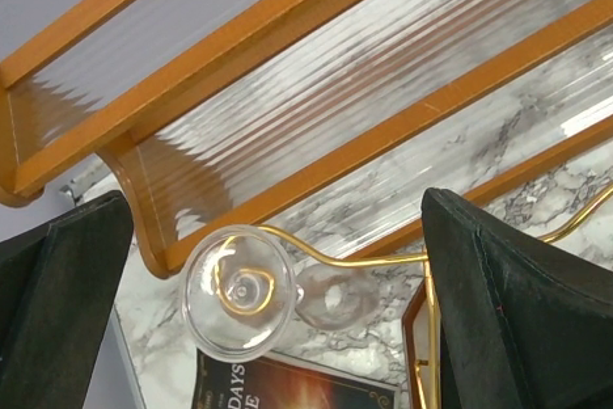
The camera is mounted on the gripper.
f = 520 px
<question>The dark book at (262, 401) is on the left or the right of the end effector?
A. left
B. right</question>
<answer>A</answer>
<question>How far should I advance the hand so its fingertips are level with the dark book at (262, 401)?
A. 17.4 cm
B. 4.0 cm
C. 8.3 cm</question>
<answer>B</answer>
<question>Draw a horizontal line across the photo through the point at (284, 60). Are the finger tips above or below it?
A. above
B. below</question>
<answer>B</answer>
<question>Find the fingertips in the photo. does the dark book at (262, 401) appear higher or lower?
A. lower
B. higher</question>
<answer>A</answer>
